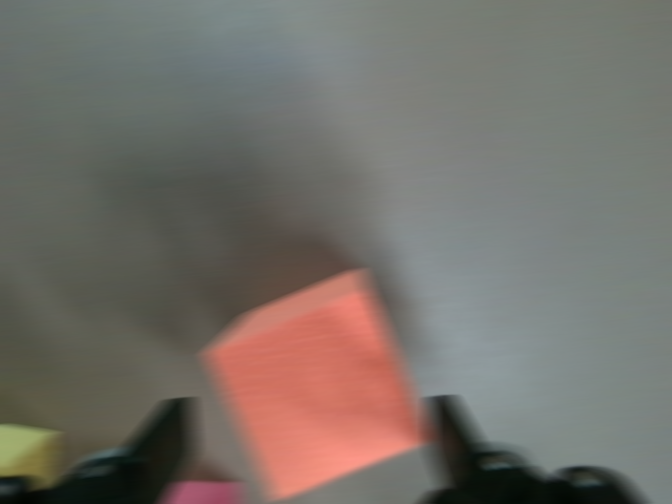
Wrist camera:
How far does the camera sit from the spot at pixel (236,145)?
The camera is 19.2 cm from the spot at pixel (236,145).

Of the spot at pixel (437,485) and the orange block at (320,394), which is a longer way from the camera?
The spot at pixel (437,485) is farther.

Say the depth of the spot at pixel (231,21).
The spot at pixel (231,21) sits about 18.7 cm away.

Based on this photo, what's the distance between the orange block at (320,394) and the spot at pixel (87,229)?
roughly 14.4 cm

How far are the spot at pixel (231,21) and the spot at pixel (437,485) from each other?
Roughly 24.8 cm.

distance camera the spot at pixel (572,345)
Roughly 19.9 cm.

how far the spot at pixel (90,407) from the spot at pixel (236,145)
Around 14.9 cm, point to point.

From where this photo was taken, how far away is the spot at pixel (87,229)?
Roughly 19.5 cm.

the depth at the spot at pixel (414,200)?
19.4 cm or so.

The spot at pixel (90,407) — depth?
The depth is 20.1 cm.

